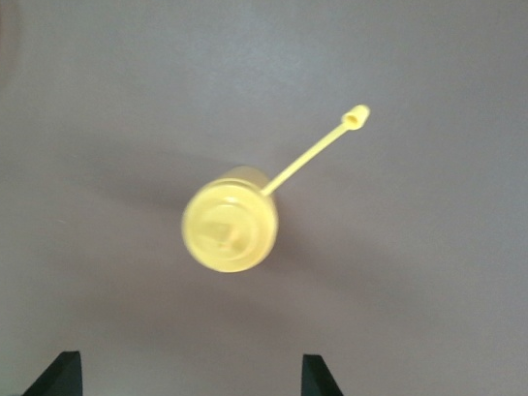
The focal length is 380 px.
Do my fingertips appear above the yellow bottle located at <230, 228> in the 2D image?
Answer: no
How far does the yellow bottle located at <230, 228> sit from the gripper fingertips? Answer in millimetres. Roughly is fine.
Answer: 98
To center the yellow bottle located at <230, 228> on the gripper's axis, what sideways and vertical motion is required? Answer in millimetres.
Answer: right: 18, then up: 49
